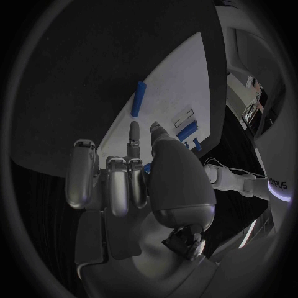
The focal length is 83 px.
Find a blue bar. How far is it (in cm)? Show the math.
Position in the image: (139, 99)
Edges: (132, 116), (142, 82)
Size in pixels = sqrt((142 - 132)**2 + (116 - 82)**2) = 35 px
Real size ~ 5.3 cm
Distance from the camera = focal length * real size / size in pixels = 83 * 5.3 / 35 = 12.6 cm
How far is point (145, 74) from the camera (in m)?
0.113
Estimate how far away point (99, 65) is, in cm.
8.4
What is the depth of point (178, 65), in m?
0.107
